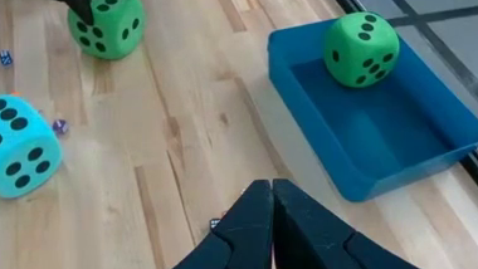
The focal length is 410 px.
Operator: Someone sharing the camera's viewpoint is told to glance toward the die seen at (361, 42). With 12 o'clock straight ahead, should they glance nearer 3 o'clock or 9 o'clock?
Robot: 3 o'clock
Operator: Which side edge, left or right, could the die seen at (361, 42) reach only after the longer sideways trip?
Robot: left
